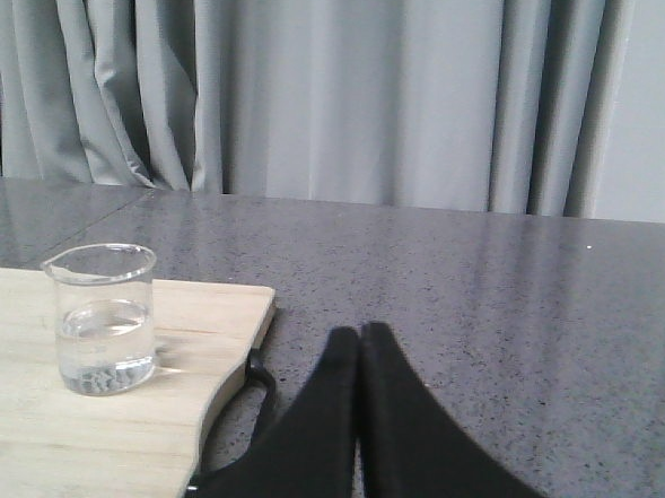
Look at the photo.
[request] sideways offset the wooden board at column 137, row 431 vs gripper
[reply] Around 9.9 cm to the left.
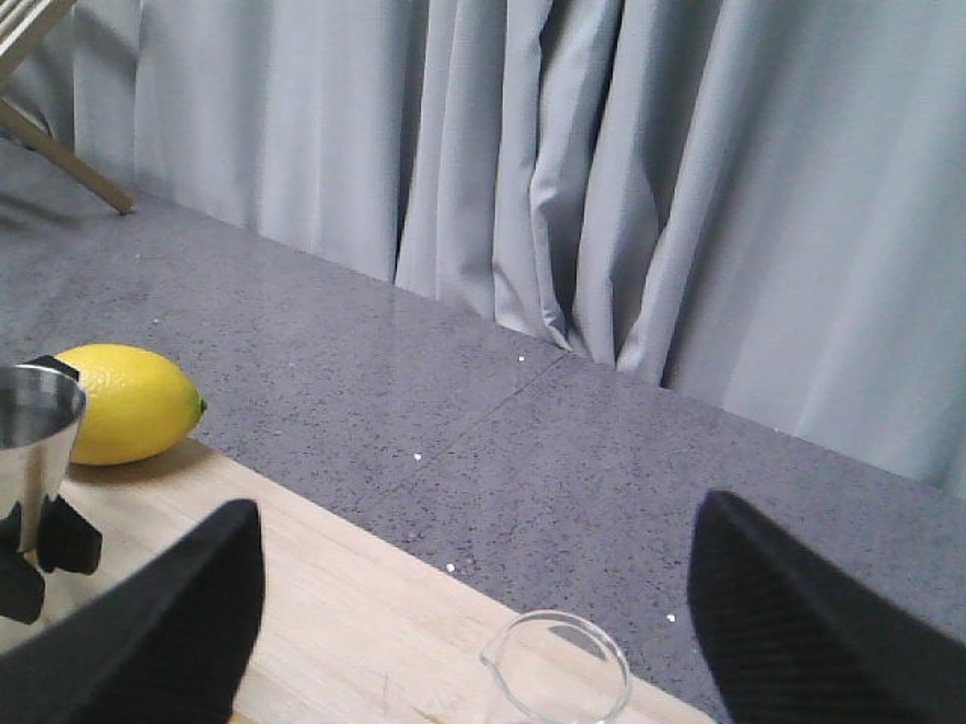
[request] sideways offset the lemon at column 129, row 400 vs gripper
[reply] Around 18.0 cm to the left.
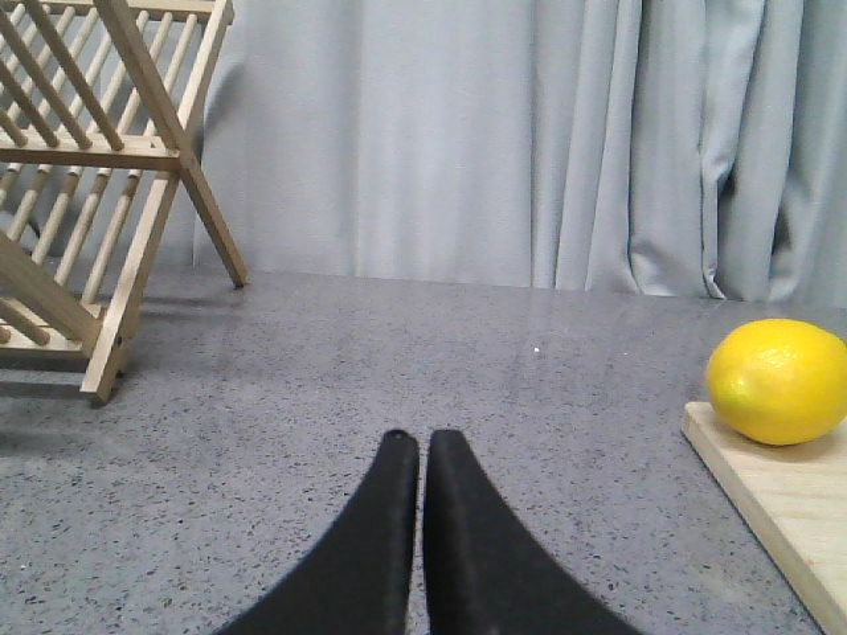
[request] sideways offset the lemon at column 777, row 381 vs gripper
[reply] Around 17.6 cm to the right.
